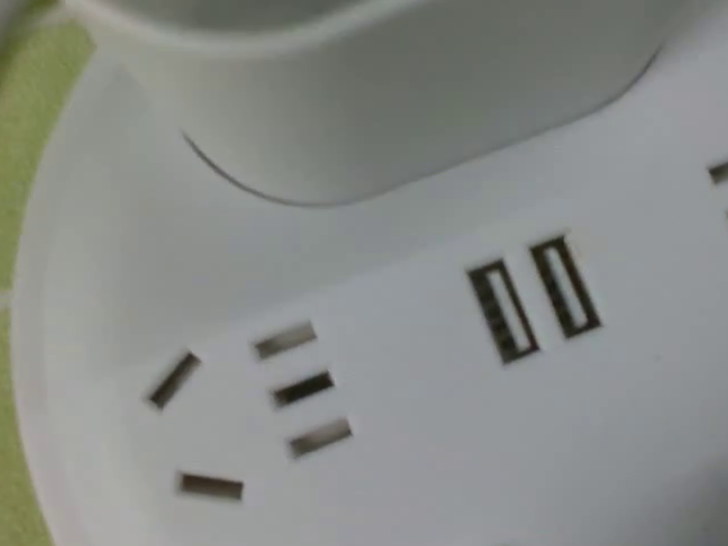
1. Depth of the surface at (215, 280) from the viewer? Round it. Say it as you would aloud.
five inches
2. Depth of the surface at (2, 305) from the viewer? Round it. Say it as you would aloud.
six inches
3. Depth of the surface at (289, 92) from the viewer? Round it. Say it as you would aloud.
three inches
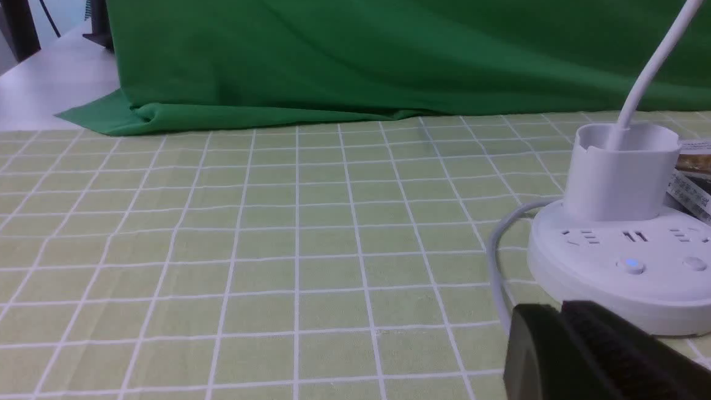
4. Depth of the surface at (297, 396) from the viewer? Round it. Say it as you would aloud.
twelve inches
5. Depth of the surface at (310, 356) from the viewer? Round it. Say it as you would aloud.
thirteen inches
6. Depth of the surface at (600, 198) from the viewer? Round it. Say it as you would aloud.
fifteen inches
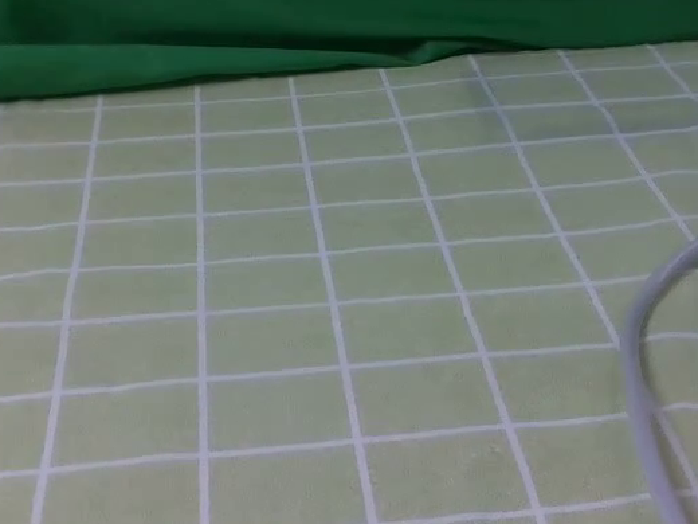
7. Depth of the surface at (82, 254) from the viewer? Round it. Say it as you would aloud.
nineteen inches
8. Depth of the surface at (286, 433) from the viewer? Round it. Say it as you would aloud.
fifteen inches
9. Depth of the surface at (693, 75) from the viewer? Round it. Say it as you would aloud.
twenty-four inches
